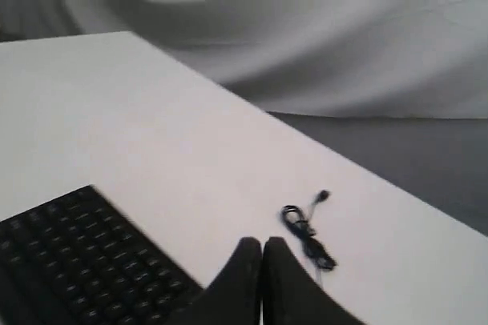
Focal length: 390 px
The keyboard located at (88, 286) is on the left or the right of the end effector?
left

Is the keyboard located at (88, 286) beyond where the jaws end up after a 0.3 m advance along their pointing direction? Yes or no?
no

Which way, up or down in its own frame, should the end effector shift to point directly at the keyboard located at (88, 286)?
down

